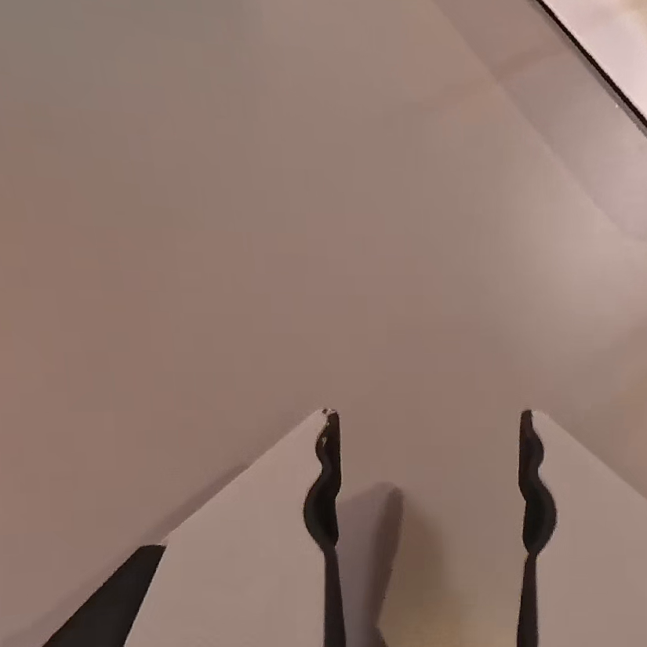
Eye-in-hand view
> Guess how far the point at 324,36 is from the lens. (in centimeters) Roughly is fine. Leave out the unit.
30
> Which one is closer up, the point at 465,195 or the point at 74,339?
point at 74,339
> Am I right that the point at 625,575 is closer to the camera than the point at 100,163, or not? Reply YES or NO.
YES.
> Taking depth into account, what's the distance between the point at 100,163 and the point at 625,575 (centimeters)? Roughly is fine. Leave out the unit.
21
> Along the viewing direction, how far away is the point at 528,587 (centimeters)? Roughly is fine. Leave out the unit.
8
> How far back from the lens is the point at 395,161 (centimeters)? Roughly is fine. Leave out the unit.
27
> Length of the straight line joining the point at 528,587 and the point at 324,36 (centimeters)? Roughly is fine. Leave out the unit.
27
